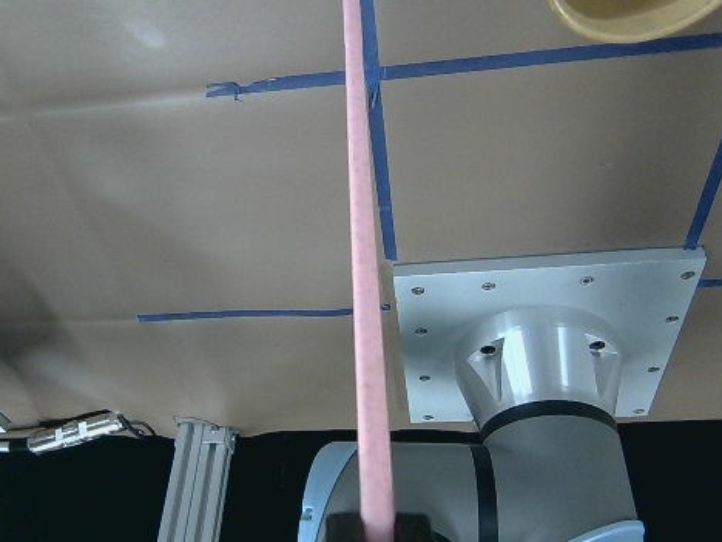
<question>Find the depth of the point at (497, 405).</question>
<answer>0.614 meters</answer>
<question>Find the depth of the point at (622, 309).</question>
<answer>0.635 meters</answer>
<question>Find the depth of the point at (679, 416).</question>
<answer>0.793 meters</answer>
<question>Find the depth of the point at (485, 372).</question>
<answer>0.638 meters</answer>
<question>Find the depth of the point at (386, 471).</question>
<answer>0.154 meters</answer>
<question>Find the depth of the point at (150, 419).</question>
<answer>0.833 meters</answer>
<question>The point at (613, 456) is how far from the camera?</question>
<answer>0.585 meters</answer>
